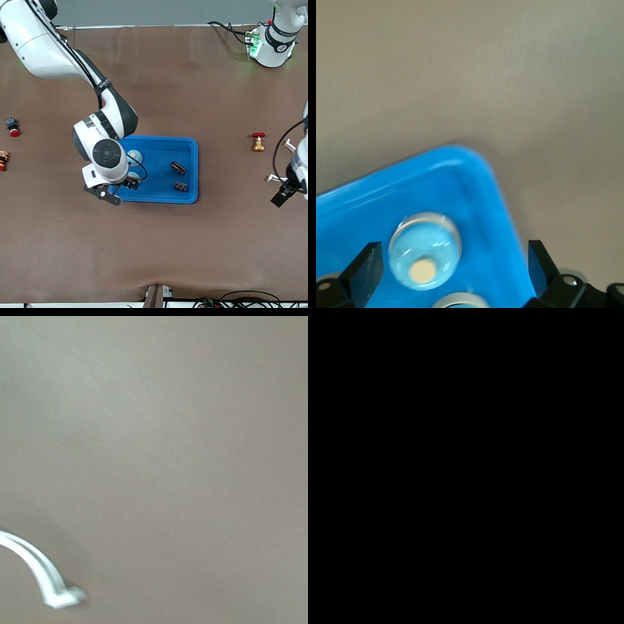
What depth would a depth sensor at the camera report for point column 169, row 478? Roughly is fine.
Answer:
448 mm
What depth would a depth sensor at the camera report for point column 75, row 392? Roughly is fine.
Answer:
465 mm
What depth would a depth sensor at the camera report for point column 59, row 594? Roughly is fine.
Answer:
437 mm
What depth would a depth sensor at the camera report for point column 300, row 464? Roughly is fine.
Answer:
435 mm
